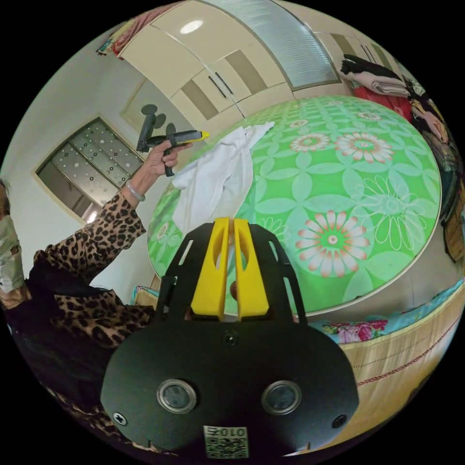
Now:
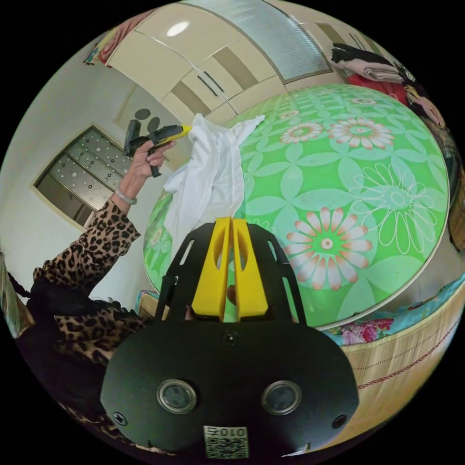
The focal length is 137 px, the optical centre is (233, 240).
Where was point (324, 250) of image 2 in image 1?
[330, 244]
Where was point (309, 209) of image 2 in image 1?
[317, 211]
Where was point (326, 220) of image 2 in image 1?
[331, 221]
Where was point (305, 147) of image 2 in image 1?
[314, 156]
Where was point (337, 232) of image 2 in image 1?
[341, 231]
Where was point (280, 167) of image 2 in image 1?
[291, 173]
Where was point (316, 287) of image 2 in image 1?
[324, 275]
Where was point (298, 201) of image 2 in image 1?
[307, 203]
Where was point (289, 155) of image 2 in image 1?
[299, 163]
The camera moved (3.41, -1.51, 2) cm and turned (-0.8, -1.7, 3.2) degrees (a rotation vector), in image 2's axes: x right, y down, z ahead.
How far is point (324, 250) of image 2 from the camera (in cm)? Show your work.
Same point in image 1: (330, 244)
Lens distortion: too large to triangulate
Depth: about 13.9 cm
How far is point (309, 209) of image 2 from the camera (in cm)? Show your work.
Same point in image 1: (317, 211)
Lens distortion: too large to triangulate
Depth: about 17.2 cm
